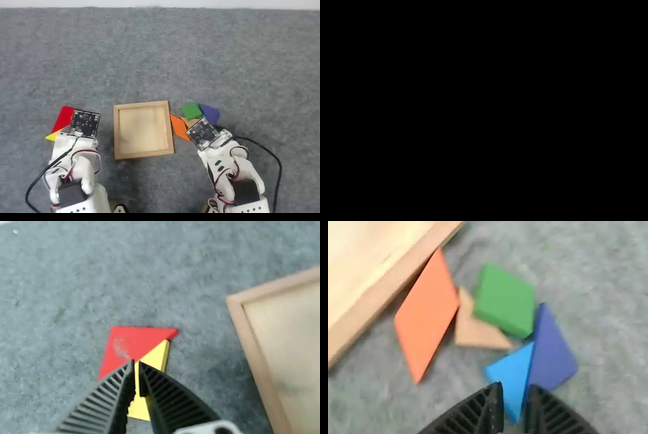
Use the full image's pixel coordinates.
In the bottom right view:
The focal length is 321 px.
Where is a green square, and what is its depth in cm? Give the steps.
Position in the image: (504, 302)
Endpoints: (475, 287), (534, 316)
Apparent size = √((534 − 475)² + (316 − 287)²) = 66 px
Actual size ≈ 3.8 cm
Depth = focal length × actual size / apparent size = 321 × 3.8 / 66 = 18.5 cm
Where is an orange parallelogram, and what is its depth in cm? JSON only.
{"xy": [424, 314], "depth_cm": 16.5}
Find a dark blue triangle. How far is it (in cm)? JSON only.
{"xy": [550, 353], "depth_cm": 19.2}
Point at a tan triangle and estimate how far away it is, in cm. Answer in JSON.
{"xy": [475, 331], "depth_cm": 17.7}
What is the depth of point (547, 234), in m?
0.230
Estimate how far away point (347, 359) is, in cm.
15.2
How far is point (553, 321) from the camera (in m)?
0.201
